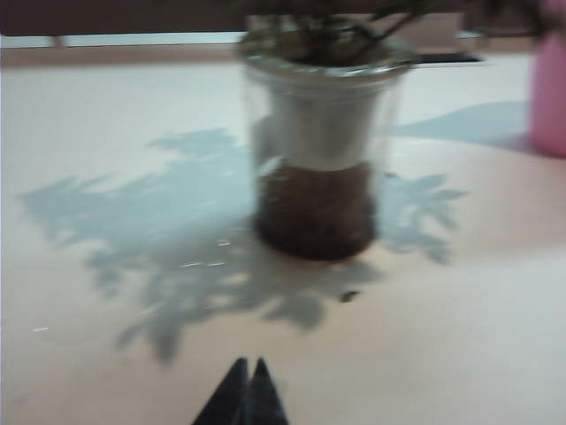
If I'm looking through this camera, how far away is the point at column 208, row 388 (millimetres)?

Around 220mm

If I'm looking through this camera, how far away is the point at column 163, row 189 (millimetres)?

Around 368mm

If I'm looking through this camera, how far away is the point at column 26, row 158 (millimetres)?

Around 406mm

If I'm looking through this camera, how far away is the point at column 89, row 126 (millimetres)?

Around 467mm

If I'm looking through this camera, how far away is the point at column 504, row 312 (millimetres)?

Around 262mm

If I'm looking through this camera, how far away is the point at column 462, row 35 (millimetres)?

Around 795mm

